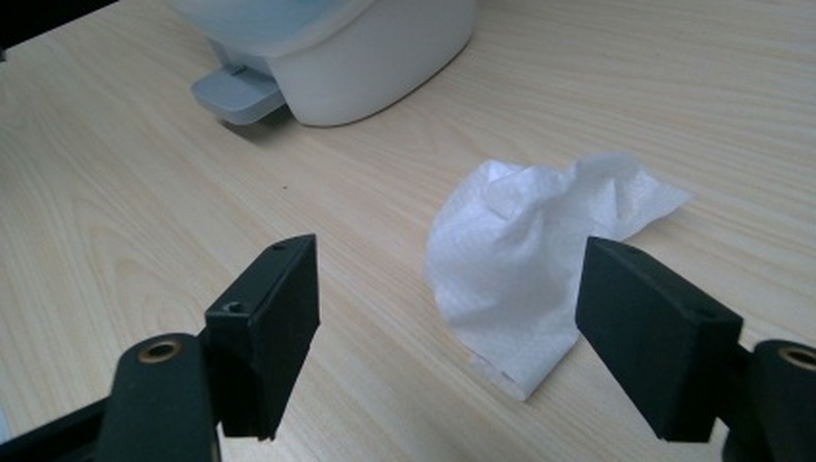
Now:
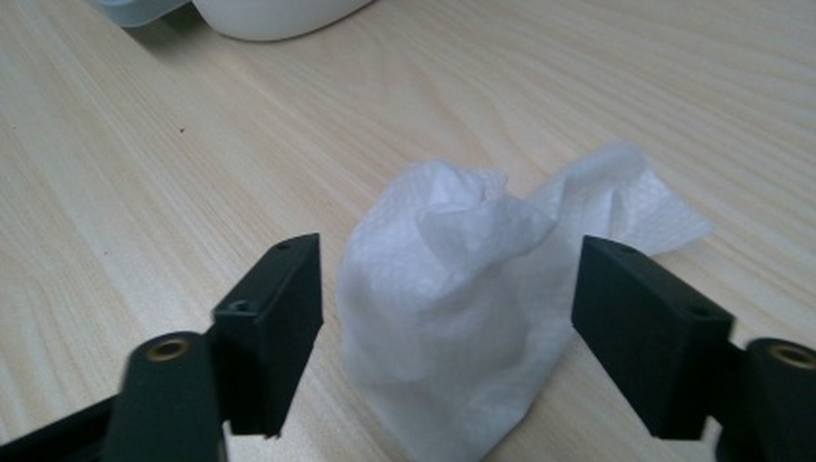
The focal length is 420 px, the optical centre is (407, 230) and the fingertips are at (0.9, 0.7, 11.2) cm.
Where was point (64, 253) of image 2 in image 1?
[209, 276]
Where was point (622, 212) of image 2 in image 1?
[626, 200]
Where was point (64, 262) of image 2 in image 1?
[210, 282]
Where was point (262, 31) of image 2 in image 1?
[338, 117]
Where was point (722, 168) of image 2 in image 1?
[697, 164]
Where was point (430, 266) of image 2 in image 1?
[494, 221]
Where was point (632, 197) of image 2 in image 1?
[632, 190]
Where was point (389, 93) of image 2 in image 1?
[436, 146]
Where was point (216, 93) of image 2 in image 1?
[307, 161]
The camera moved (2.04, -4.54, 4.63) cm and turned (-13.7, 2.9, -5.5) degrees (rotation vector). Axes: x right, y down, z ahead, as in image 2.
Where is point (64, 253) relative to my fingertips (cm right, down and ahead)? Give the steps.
Same point in image 1: (209, 276)
Lens distortion: small
With the camera's turn undone = (209, 276) rotated by (13.7, -2.9, 5.5) degrees = (182, 154)
Parallax in x = 182 - 64 = 118 px
Pixels from centre = 182 - 407 = -225 px
Depth = (focal length × move right - pixels from centre × move ahead) / parallax = (420 × 2.04 - (-225) × 4.63) / 118 = (856.8 - (-1041.75)) / 118 = 1898.55 / 118 = 16.1 cm
Right of the camera ≈ -13.3 cm
Down from the camera ≈ 0.9 cm
Offset = (right, down, depth) - fingertips = (-13.3, 0.9, 16.1) - (0.9, 0.7, 11.2) = (-14.2, 0.2, 4.9) cm
Between the fingers? no
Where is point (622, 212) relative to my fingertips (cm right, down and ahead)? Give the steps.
Same point in image 1: (626, 200)
Lens distortion: small
With the camera's turn undone = (626, 200) rotated by (13.7, -2.9, 5.5) degrees = (615, 119)
Parallax in y = 119 - 212 = -93 px
Pixels from centre = 119 - 230 = -111 px
Depth = (focal length × move down - pixels from centre × move ahead) / parallax = (420 × (-4.54) - (-111) × 4.63) / (-93) = (-1906.8 - (-513.93)) / (-93) = -1392.87 / (-93) = 15.0 cm
Right of the camera = (x - centre x) × depth / focal length = (622 - 407) × 15.0 / 420 = 7.7 cm
Down from the camera = (y - centre y) × depth / focal length = (212 - 230) × 15.0 / 420 = -0.6 cm
Offset = (right, down, depth) - fingertips = (7.7, -0.6, 15.0) - (0.9, 0.7, 11.2) = (6.8, -1.3, 3.8) cm
Between the fingers? no
